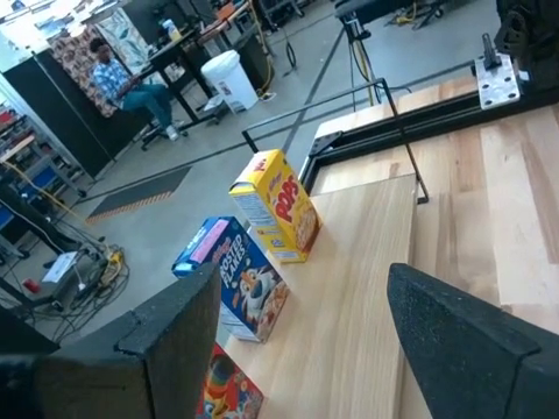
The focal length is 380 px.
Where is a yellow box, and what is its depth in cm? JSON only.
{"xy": [266, 191], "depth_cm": 41.5}
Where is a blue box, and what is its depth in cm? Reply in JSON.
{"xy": [223, 244], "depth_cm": 36.6}
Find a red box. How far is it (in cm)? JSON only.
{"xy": [233, 396], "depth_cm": 31.2}
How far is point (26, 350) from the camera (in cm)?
206.3
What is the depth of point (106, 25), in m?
5.049
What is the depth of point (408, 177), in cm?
48.1
